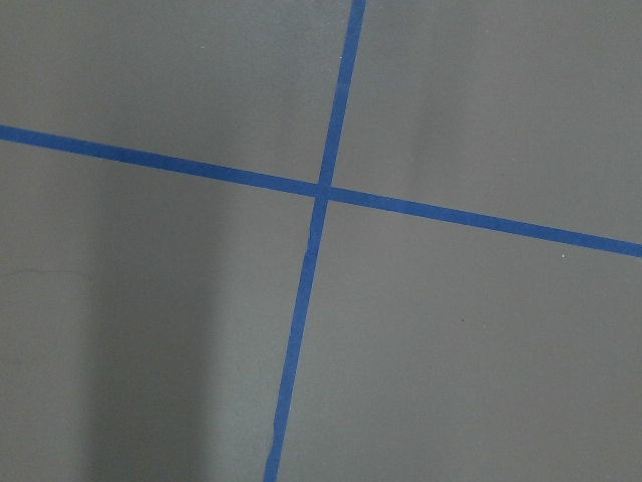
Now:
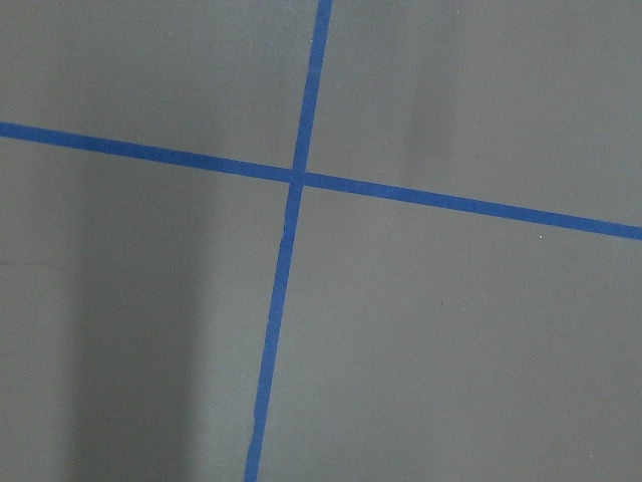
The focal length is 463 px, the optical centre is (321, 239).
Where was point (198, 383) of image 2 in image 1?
[219, 393]
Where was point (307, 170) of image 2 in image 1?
[333, 185]
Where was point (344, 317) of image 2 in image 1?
[365, 331]
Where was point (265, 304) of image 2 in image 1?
[287, 317]
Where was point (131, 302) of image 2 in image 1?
[156, 312]
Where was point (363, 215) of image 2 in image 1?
[387, 230]
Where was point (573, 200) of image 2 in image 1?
[595, 220]
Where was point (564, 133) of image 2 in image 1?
[588, 153]
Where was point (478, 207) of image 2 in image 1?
[501, 225]
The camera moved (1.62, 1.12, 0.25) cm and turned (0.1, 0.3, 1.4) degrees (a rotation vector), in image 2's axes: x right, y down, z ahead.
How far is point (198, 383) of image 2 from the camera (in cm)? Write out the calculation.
Match in image 1: (219, 393)
Lens distortion: small
Without the rotation = (219, 393) rotated by (-0.1, -0.3, -1.4) degrees = (220, 397)
Shift in x = 220 - 198 = 22 px
Pixels from centre = 220 - 321 = -101 px
Depth = (focal length * move right - pixels from centre * move ahead) / shift = (463 * 1.62 - (-101) * 0.25) / 22 = (750.06 - (-25.25)) / 22 = 775.31 / 22 = 35.2 cm
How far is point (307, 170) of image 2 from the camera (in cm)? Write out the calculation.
Match in image 1: (333, 185)
Lens distortion: small
Without the rotation = (333, 185) rotated by (-0.1, -0.3, -1.4) degrees = (329, 186)
Shift in x = 329 - 307 = 22 px
Pixels from centre = 329 - 321 = 8 px
Depth = (focal length * move right - pixels from centre * move ahead) / shift = (463 * 1.62 - 8 * 0.25) / 22 = (750.06 - 2) / 22 = 748.06 / 22 = 34.0 cm
